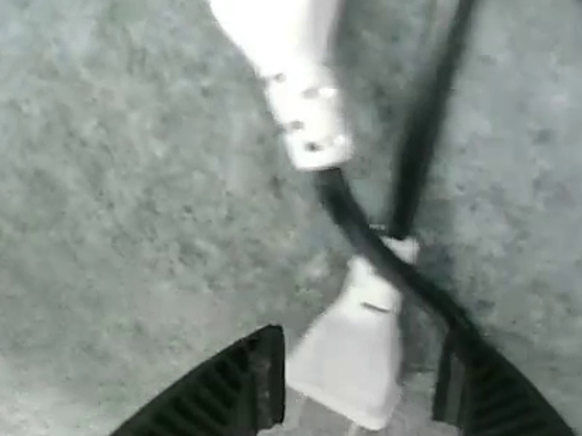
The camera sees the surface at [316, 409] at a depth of 14.2 cm.
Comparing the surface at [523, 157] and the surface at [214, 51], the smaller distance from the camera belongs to the surface at [523, 157].
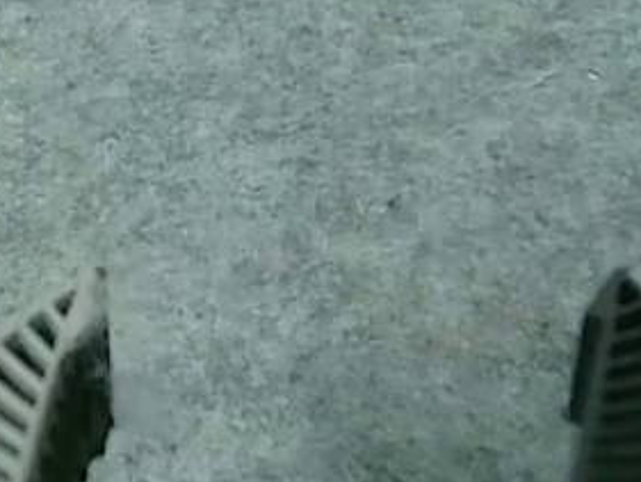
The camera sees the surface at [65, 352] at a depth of 10.5 cm.
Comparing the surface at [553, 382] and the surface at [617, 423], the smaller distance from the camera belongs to the surface at [617, 423].
